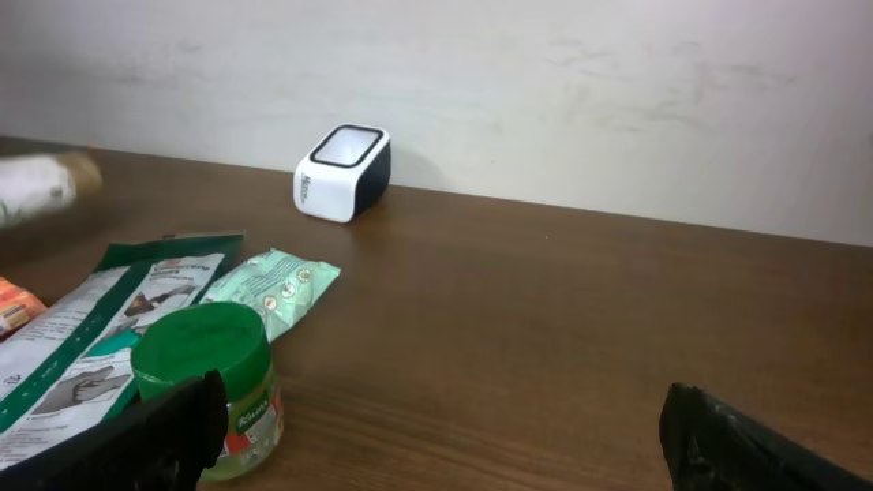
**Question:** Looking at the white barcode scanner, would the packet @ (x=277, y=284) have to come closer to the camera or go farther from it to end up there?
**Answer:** farther

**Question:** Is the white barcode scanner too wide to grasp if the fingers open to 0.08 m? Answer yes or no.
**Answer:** yes

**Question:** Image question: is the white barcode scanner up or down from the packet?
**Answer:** up

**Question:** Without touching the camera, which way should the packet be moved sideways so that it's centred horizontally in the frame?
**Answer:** right

